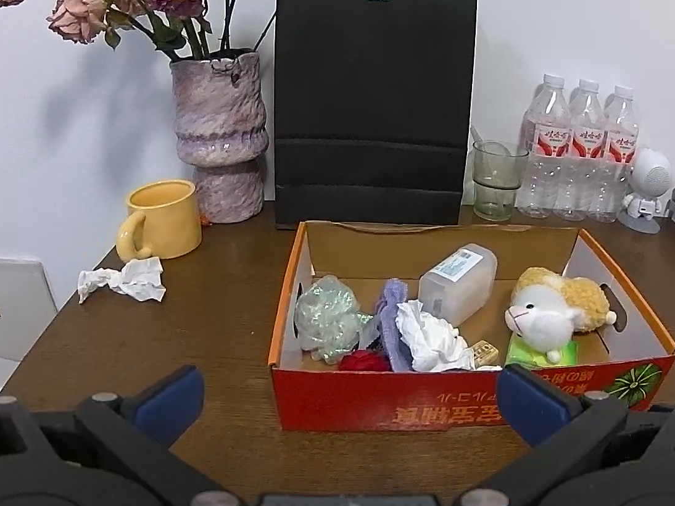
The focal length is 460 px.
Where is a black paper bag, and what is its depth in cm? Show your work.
Pixel: (372, 108)
Edges: (272, 107), (470, 111)
Apparent size = √((470 − 272)² + (111 − 107)²) = 198 px
Real size ≈ 25.2 cm
Distance from the camera = focal length × real size / apparent size = 460 × 25.2 / 198 = 58.5 cm
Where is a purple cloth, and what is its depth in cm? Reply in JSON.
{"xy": [391, 311], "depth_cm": 40.4}
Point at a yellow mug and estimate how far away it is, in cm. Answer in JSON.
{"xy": [163, 222], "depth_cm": 54.0}
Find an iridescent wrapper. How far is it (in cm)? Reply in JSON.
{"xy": [326, 315], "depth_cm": 38.1}
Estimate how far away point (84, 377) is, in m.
0.37
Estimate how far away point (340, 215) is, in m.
0.63
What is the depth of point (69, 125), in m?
0.69
